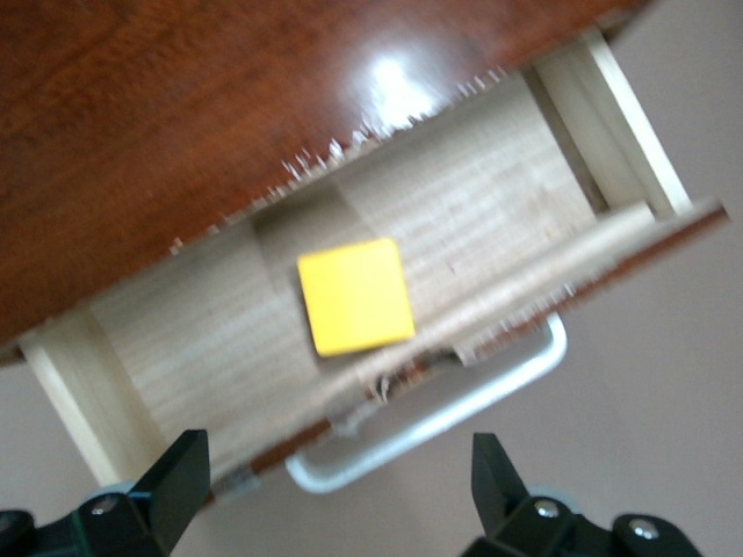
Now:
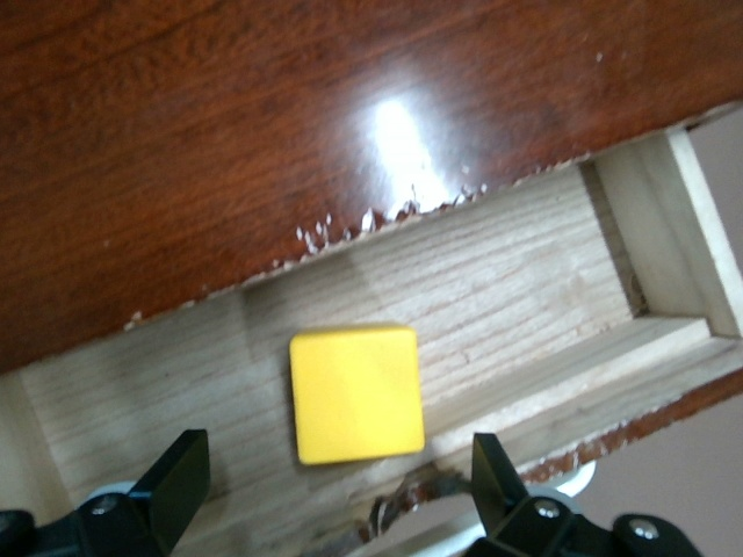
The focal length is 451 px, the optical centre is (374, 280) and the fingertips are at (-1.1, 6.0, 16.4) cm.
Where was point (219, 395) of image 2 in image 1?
[253, 323]
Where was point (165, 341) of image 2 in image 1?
[206, 285]
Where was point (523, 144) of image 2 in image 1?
[451, 75]
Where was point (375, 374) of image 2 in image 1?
[367, 279]
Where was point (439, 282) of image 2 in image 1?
[420, 208]
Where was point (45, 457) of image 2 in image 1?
[128, 384]
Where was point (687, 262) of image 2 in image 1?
[626, 158]
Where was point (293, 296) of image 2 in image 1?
[300, 236]
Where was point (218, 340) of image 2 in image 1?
[246, 280]
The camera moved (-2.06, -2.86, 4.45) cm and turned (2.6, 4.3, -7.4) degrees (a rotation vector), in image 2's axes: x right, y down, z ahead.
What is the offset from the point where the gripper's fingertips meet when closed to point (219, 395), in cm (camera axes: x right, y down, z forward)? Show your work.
Same point in image 1: (253, 323)
Lens distortion: small
Without the rotation = (253, 323) rotated by (-2.6, -4.3, 7.4) degrees = (209, 326)
Shift in y = 326 - 395 = -69 px
Pixels from centre = 326 - 280 = 46 px
Depth = (focal length × move down - pixels from centre × move ahead) / shift = (451 × (-2.86) - 46 × 4.45) / (-69) = (-1289.86 - 204.7) / (-69) = -1494.56 / (-69) = 21.7 cm
Right of the camera = (x - centre x) × depth / focal length = (219 - 374) × 21.7 / 451 = -7.5 cm
Down from the camera = (y - centre y) × depth / focal length = (395 - 280) × 21.7 / 451 = 5.5 cm
Offset = (right, down, depth) - fingertips = (-7.5, 5.5, 21.7) - (-1.1, 6.0, 16.4) = (-6.4, -0.5, 5.3) cm
Is that point where the fingertips would close? no
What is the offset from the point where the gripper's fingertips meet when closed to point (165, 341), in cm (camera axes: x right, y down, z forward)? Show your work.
Same point in image 1: (206, 285)
Lens distortion: small
Without the rotation = (206, 285) rotated by (-2.6, -4.3, 7.4) degrees = (166, 281)
Shift in y = 281 - 341 = -60 px
Pixels from centre = 281 - 280 = 1 px
Depth = (focal length × move down - pixels from centre × move ahead) / shift = (451 × (-2.86) - 1 × 4.45) / (-60) = (-1289.86 - 4.45) / (-60) = -1294.31 / (-60) = 21.6 cm
Right of the camera = (x - centre x) × depth / focal length = (165 - 374) × 21.6 / 451 = -10.0 cm
Down from the camera = (y - centre y) × depth / focal length = (341 - 280) × 21.6 / 451 = 2.9 cm
Offset = (right, down, depth) - fingertips = (-10.0, 2.9, 21.6) - (-1.1, 6.0, 16.4) = (-8.9, -3.1, 5.2) cm
Is that point where the fingertips would close? no
